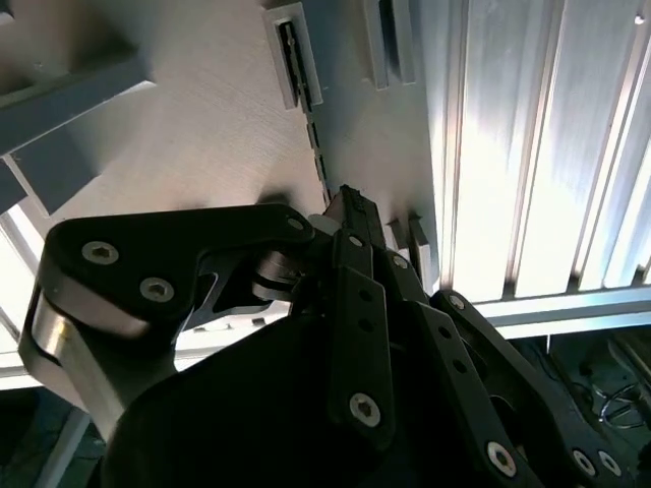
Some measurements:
From the camera's viewpoint, the farther of point (19, 61) and point (524, 381) is point (19, 61).
Between point (512, 28) and point (124, 357), the one more in the foreground is point (124, 357).
Point (259, 180) is at a depth of 19.8 cm.
The estimated distance from point (336, 303) to point (524, 381) is 5.2 cm.
Relative to the camera, point (647, 129) sits at a depth of 19.3 cm.
The distance between the camera and point (336, 303) comes out to 8.9 cm.
The distance from point (512, 28) to point (647, 129) is 8.8 cm.
